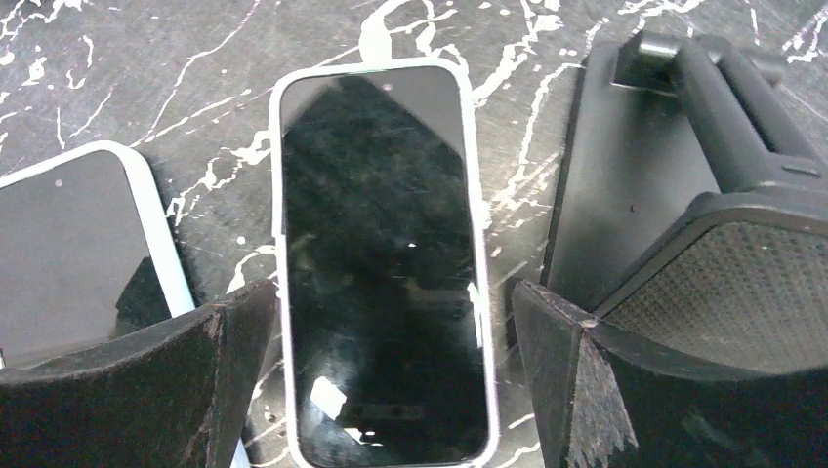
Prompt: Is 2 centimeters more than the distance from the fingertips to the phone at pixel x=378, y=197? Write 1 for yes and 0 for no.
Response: 0

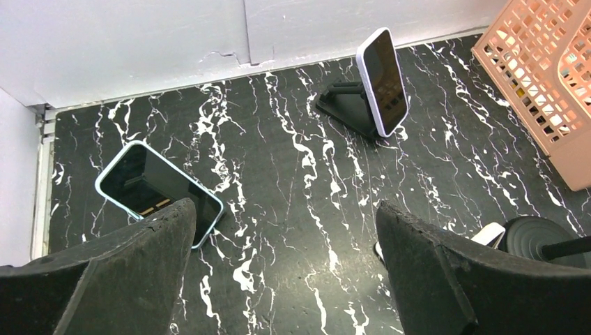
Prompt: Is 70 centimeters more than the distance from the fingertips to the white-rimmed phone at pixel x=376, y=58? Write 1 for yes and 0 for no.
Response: 1

